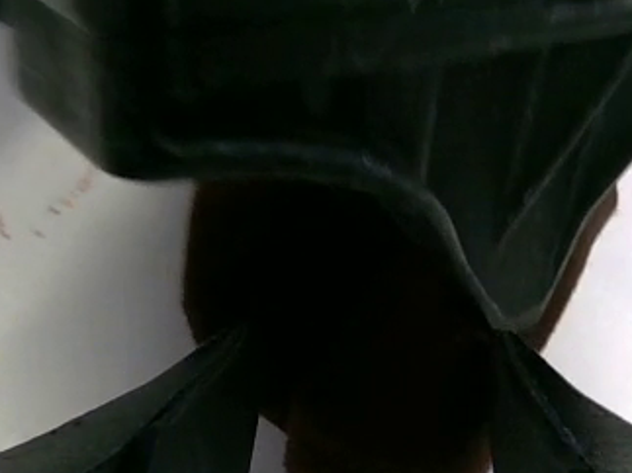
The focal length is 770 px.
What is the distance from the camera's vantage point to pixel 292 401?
6.01 inches

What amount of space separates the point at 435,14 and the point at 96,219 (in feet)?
0.378

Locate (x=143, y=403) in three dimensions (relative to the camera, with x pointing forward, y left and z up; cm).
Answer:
(10.4, 2.2, -2.2)

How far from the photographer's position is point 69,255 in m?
0.165

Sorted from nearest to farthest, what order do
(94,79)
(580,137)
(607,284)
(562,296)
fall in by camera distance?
1. (94,79)
2. (580,137)
3. (562,296)
4. (607,284)

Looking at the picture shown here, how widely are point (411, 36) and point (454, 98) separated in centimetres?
2.5

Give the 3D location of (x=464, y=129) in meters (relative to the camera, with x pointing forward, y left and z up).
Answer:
(0.097, -0.019, 0.014)

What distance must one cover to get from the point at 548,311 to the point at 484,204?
5.2 centimetres

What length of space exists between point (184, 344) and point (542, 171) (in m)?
0.089

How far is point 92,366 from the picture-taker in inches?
6.44

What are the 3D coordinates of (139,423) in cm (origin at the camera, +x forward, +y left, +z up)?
(9.6, 2.1, -2.3)

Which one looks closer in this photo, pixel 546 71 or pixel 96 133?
pixel 96 133

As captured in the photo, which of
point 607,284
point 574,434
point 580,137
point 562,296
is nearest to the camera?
point 574,434

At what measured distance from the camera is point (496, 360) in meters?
0.131

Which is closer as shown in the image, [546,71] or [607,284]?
[546,71]

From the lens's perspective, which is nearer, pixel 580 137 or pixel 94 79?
pixel 94 79

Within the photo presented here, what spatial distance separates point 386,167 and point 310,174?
11 millimetres

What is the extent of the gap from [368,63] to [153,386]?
0.213 feet

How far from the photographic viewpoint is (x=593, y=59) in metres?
0.103

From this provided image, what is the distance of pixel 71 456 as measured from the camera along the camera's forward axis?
0.281ft

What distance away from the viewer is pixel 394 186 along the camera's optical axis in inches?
3.25

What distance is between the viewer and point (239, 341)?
0.443 ft

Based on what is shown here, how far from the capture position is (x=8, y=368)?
159mm
